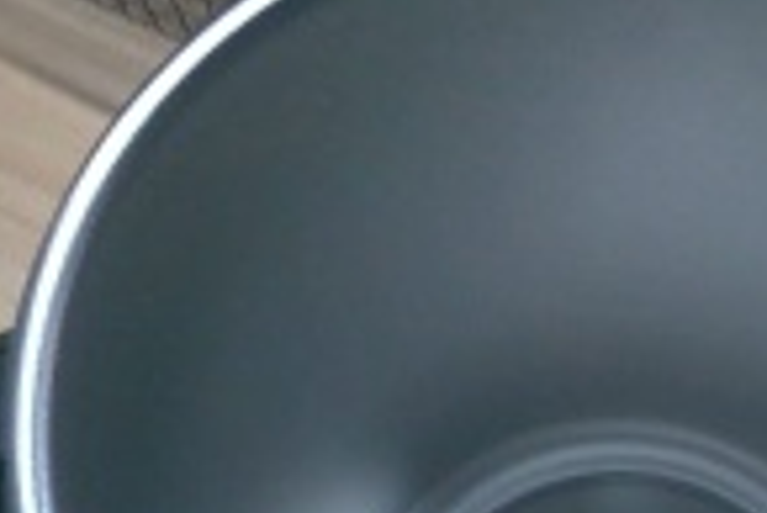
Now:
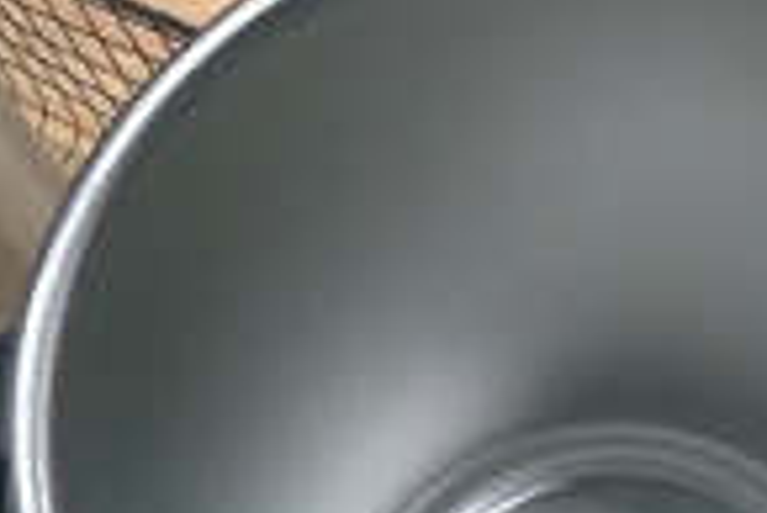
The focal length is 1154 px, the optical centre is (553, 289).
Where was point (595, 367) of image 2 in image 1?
moved
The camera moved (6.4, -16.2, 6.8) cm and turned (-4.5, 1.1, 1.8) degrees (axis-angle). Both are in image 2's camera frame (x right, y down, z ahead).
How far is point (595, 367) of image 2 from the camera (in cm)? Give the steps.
In image 1: it moved, so can't triangulate
Depth by eye: about 11.1 cm
